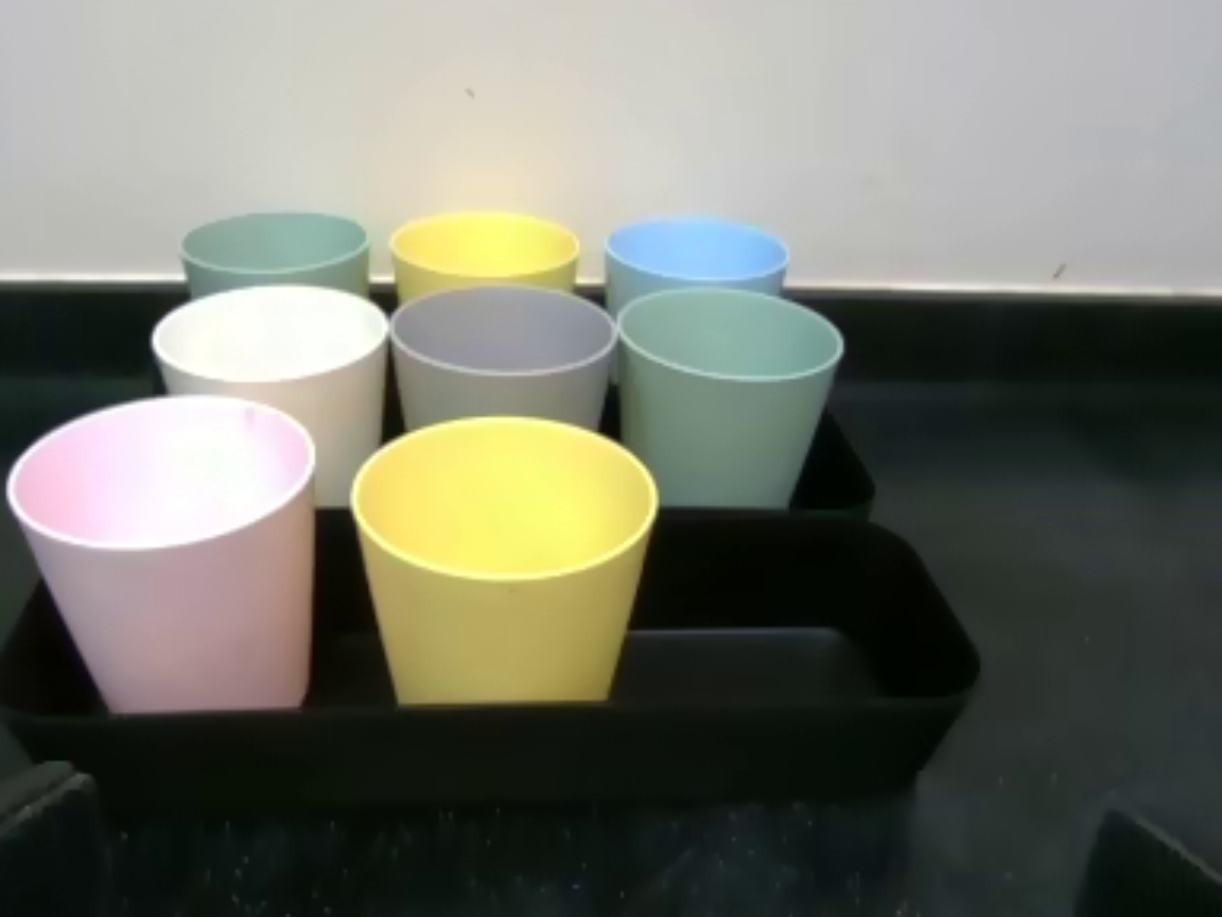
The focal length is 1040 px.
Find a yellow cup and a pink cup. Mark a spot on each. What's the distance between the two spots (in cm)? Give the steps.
Yellow cup: pixel (507, 501), depth ~ 29.0 cm
Pink cup: pixel (160, 491), depth ~ 29.2 cm
Offset across the image ~ 9.8 cm
Depth offset = 29.2 - 29.0 = 0.2 cm
Total distance = sqrt(offset across the image**2 + depth offset**2) = sqrt(9.8**2 + 0.2**2) = 9.8 cm
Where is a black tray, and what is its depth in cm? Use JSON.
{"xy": [797, 673], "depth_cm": 33.7}
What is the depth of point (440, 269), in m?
0.447
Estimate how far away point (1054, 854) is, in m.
0.279
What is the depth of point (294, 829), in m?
0.280
